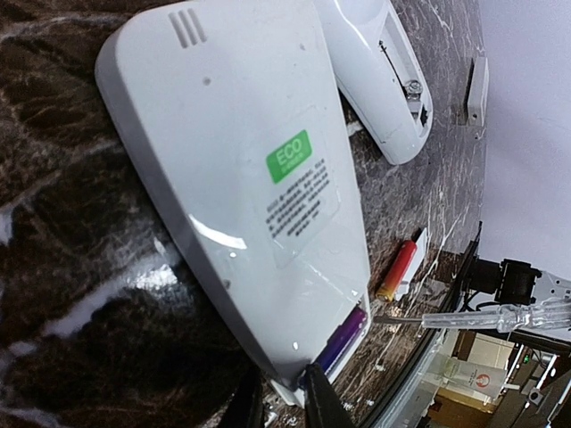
- distance camera to the surface at (260, 34): 5.3cm
- the surface at (266, 345) depth: 7.3cm
- depth margin the surface at (486, 209) over the surface at (453, 112): 37.9cm
